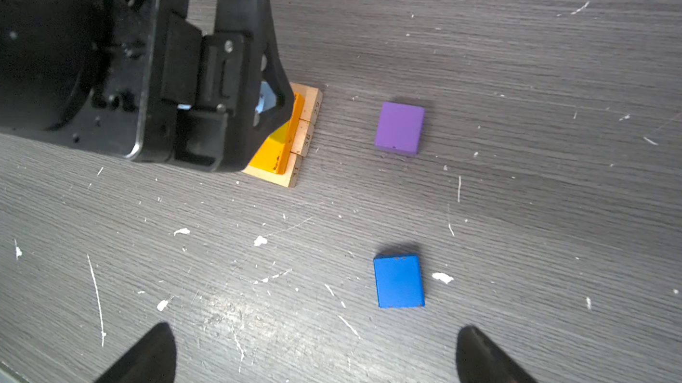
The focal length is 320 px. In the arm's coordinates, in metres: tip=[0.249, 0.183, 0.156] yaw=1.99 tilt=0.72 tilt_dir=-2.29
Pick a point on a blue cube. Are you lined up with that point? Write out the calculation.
Blue cube: at (398, 273)
Where the gripper would land, going straight down: (379, 271)
Gap right in the picture ≈ 0.012 m
Gap up in the picture ≈ -0.001 m
Picture right, in the arm's axes = (cos(yaw), sin(yaw)) = (cos(1.99), sin(1.99)) = (-0.407, 0.913)
Picture up, in the arm's axes = (-sin(yaw), cos(yaw)) = (-0.913, -0.407)
Move = gap right × picture right + gap up × picture up = 0.012 × (-0.407, 0.913) + (-0.001) × (-0.913, -0.407) = (-0.004, 0.011) m
Target = tip + move = (0.249, 0.183) + (-0.004, 0.011) = (0.245, 0.194) m
Length of the move = √((-0.004)² + 0.011²) = 0.012 m
Lined up (within 0.02 m)? 0.012 < 0.02, so yes
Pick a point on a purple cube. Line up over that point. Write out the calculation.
Purple cube: at (400, 116)
Where the gripper would land, going straight down: (379, 271)
Gap right in the picture ≈ 0.018 m
Gap up in the picture ≈ 0.098 m
Picture right, in the arm's axes = (cos(yaw), sin(yaw)) = (cos(1.99), sin(1.99)) = (-0.407, 0.913)
Picture up, in the arm's axes = (-sin(yaw), cos(yaw)) = (-0.913, -0.407)
Move = gap right × picture right + gap up × picture up = 0.018 × (-0.407, 0.913) + 0.098 × (-0.913, -0.407) = (-0.097, -0.023) m
Target = tip + move = (0.249, 0.183) + (-0.097, -0.023) = (0.152, 0.160) m
Length of the move = √((-0.097)² + (-0.023)²) = 0.100 m
Already lined up (within 0.02 m)? 0.100 ≥ 0.02, so no
